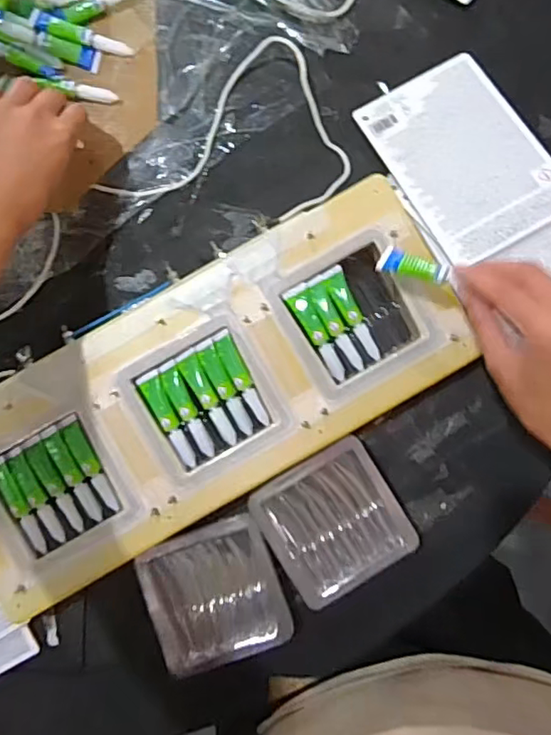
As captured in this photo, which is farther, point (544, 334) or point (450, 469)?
point (450, 469)

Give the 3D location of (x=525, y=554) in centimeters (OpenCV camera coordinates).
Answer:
(57.5, 42.8, 132.9)

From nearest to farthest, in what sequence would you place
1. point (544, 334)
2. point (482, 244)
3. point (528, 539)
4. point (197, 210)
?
1. point (544, 334)
2. point (482, 244)
3. point (197, 210)
4. point (528, 539)

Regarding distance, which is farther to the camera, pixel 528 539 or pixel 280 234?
pixel 528 539

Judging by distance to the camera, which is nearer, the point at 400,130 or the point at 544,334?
the point at 544,334

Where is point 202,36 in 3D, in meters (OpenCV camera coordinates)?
(-0.064, -0.287, 0.481)

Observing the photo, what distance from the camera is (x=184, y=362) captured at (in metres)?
0.46

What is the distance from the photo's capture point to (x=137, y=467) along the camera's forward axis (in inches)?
18.07

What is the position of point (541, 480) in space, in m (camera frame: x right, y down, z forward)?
(0.225, 0.095, 0.484)

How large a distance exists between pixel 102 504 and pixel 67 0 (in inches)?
16.37

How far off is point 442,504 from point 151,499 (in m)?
0.24

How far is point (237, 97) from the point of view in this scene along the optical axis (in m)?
0.48

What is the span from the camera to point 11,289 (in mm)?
487

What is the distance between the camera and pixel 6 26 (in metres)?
0.45

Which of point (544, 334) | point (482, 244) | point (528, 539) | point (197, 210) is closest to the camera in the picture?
point (544, 334)

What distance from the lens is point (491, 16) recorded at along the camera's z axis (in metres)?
0.48

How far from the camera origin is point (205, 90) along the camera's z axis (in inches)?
18.98

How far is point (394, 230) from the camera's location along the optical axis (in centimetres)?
44.7

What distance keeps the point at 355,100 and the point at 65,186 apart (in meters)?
0.26

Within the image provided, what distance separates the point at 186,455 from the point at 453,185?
0.31 meters

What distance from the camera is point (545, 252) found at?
0.44 meters

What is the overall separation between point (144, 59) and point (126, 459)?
1.104ft

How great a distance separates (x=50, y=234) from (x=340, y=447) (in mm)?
302
